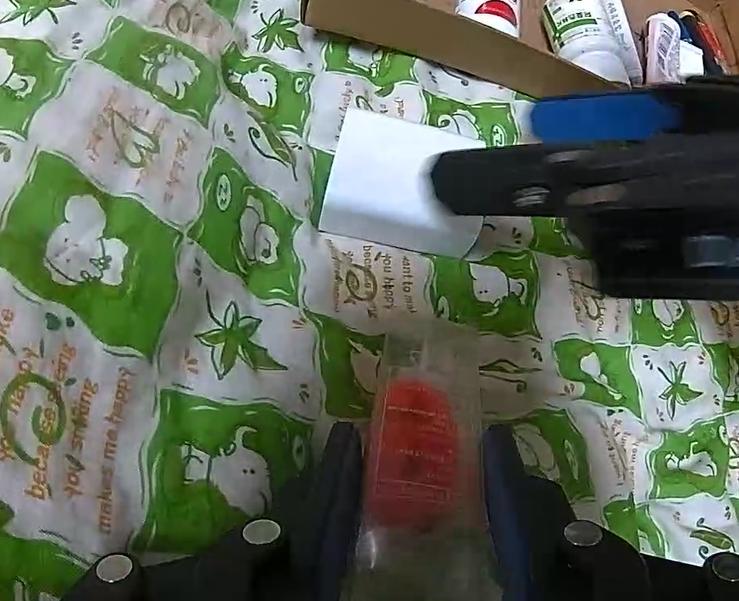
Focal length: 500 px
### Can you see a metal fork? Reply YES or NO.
NO

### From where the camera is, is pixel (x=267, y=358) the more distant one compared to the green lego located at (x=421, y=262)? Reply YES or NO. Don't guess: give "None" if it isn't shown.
None

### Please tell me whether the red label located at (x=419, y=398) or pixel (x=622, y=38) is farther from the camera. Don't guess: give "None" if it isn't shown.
It would be pixel (x=622, y=38).

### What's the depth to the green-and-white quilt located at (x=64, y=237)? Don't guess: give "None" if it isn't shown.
The depth is 0.092 metres.

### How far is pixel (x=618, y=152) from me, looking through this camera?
I'd estimate 0.088 metres.

